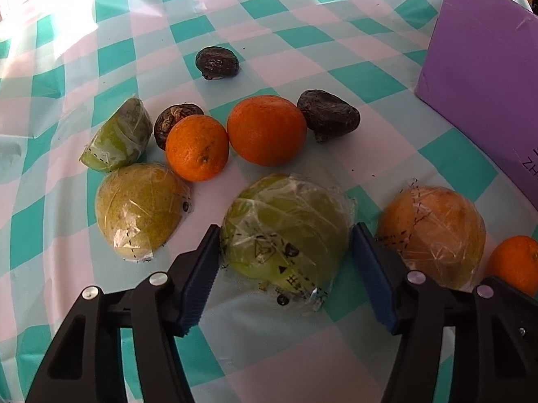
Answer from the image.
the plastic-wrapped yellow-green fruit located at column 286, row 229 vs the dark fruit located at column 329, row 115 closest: The plastic-wrapped yellow-green fruit
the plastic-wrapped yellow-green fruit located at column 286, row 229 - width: 5.3 cm
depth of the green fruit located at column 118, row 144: 12.1 cm
